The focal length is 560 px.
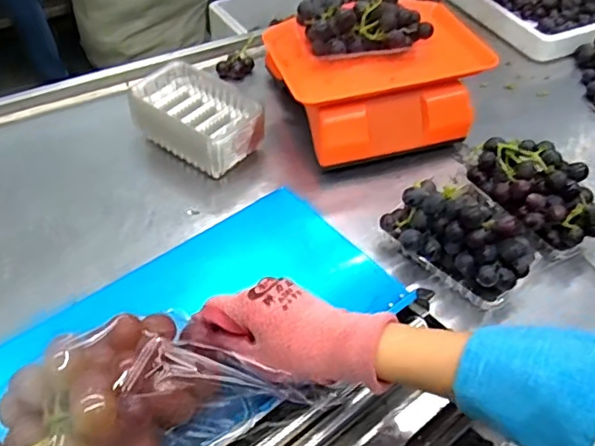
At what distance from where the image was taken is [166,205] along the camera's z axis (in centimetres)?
78.4

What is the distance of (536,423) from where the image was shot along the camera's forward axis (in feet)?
1.035

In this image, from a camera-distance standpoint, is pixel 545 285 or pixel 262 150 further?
pixel 262 150

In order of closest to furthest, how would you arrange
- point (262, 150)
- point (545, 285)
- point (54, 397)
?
point (54, 397) < point (545, 285) < point (262, 150)

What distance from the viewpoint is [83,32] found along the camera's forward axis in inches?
93.87

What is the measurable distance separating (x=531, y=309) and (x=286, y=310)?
44.3 cm

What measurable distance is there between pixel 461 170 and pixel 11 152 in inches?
26.43

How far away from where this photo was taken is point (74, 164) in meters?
0.818

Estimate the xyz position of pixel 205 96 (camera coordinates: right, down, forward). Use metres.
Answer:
(-0.146, -0.198, 0.867)

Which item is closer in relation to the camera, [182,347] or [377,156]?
[182,347]

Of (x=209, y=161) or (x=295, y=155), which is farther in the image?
(x=295, y=155)

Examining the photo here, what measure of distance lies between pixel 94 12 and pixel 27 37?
32.0 cm

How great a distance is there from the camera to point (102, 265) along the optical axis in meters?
0.709

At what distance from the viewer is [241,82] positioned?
3.378 ft

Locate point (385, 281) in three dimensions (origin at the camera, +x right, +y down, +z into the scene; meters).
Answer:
(0.074, 0.050, 0.488)

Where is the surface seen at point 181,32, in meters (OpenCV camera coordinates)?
(-0.523, -0.857, 2.476)

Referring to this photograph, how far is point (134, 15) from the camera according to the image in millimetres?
2286

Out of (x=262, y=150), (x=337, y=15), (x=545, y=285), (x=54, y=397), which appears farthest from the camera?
(x=262, y=150)

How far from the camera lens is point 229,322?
38.7 centimetres

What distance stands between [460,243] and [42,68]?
2.012 meters

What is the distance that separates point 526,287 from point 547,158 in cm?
17.6

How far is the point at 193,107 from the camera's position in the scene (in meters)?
0.865

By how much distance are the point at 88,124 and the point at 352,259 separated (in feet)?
1.859
